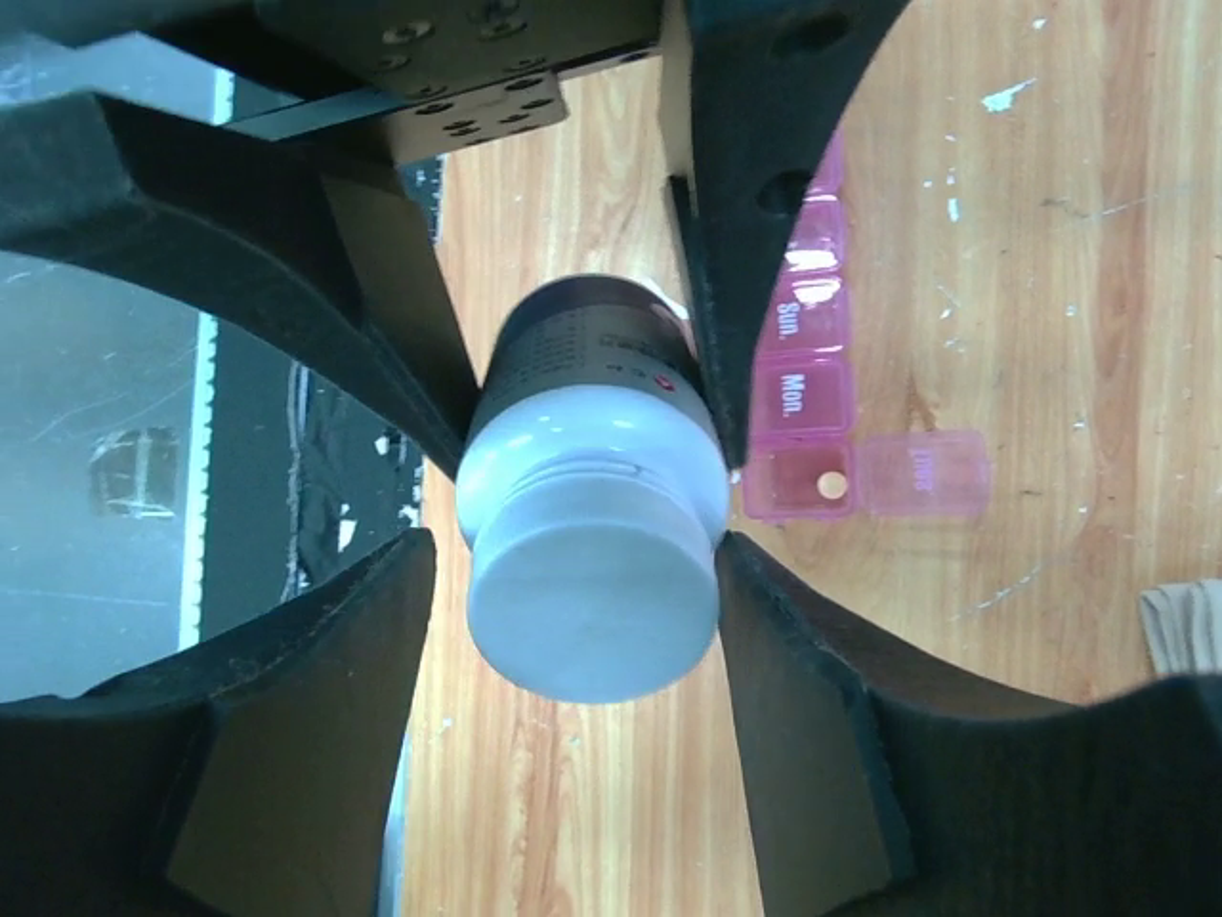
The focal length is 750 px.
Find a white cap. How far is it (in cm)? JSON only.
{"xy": [592, 606], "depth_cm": 11.0}
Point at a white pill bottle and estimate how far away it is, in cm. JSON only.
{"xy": [592, 472], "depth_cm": 11.3}
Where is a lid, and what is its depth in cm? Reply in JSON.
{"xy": [905, 472], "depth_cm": 25.0}
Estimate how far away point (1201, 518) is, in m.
0.244
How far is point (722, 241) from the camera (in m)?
0.109
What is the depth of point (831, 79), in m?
0.079
